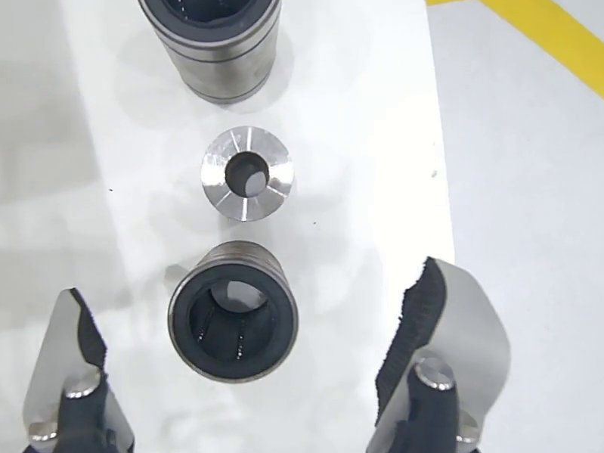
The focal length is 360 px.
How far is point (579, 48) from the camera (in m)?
0.707
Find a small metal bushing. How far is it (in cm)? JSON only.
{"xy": [245, 169], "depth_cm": 15.2}
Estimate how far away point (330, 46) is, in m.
0.182
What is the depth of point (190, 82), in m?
0.168
